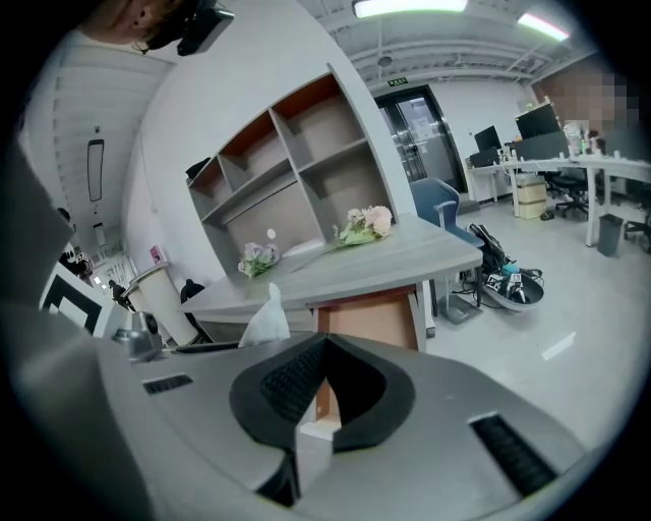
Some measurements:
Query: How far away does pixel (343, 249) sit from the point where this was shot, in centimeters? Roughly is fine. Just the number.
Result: 40
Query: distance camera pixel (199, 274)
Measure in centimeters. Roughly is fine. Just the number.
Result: 111
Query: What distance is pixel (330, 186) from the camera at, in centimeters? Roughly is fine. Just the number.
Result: 59
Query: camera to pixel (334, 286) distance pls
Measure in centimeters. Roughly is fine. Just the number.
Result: 23
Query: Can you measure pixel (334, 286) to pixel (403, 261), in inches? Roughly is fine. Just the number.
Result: 5
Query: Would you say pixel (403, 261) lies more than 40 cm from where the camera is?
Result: no
